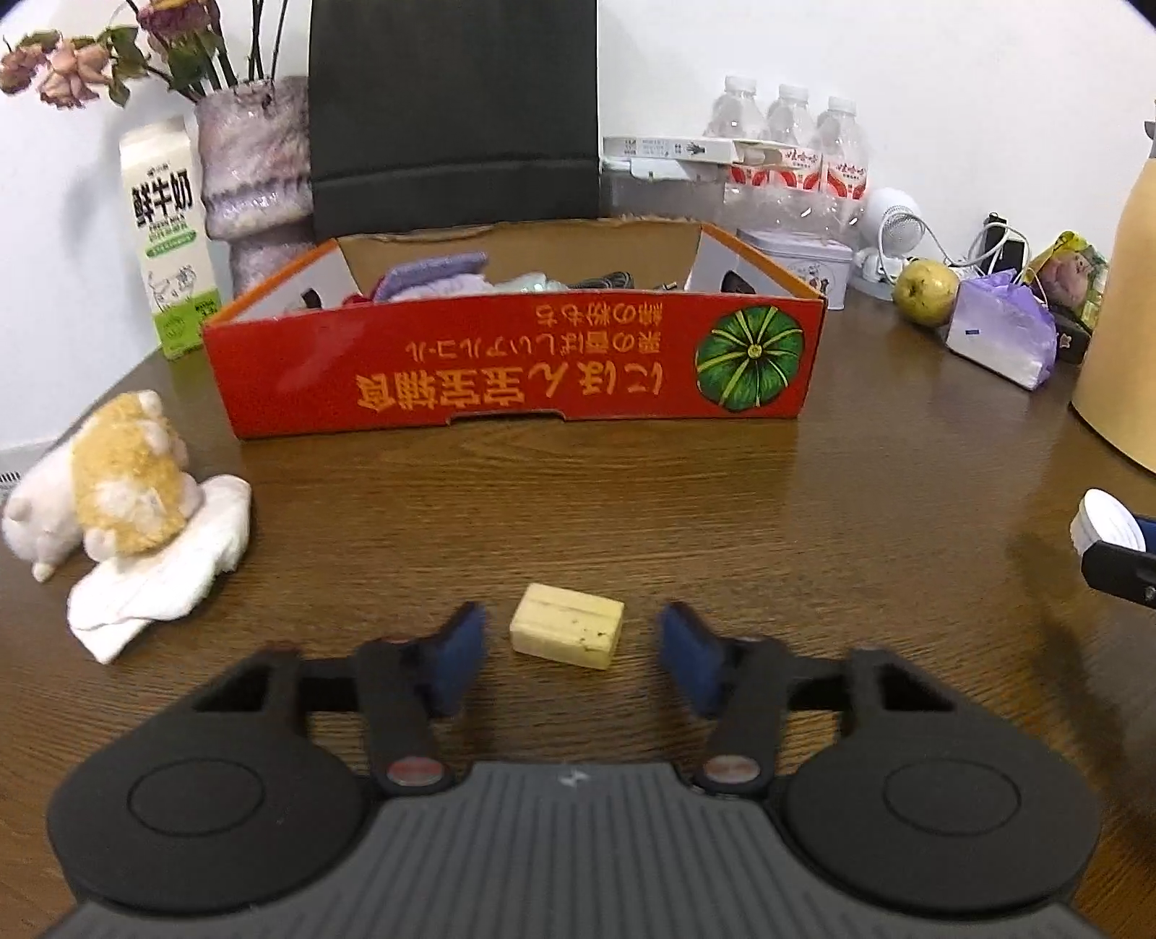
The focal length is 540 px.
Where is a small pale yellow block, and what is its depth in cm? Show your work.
Position in the image: (568, 628)
Edges: (513, 615), (619, 638)
Size in the image = sqrt((619 - 513)**2 + (638 - 615)**2) = 108 px
Real size ~ 3.3 cm
Depth = focal length * real size / size in the image = 540 * 3.3 / 108 = 16.5 cm
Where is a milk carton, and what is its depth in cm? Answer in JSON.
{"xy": [171, 238], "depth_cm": 34.5}
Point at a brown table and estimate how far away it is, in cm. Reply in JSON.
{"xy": [795, 505], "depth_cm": 22.0}
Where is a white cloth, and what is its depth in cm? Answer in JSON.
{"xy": [159, 578], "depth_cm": 16.1}
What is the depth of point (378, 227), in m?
0.41
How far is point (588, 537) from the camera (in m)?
0.21
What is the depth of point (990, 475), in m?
0.24
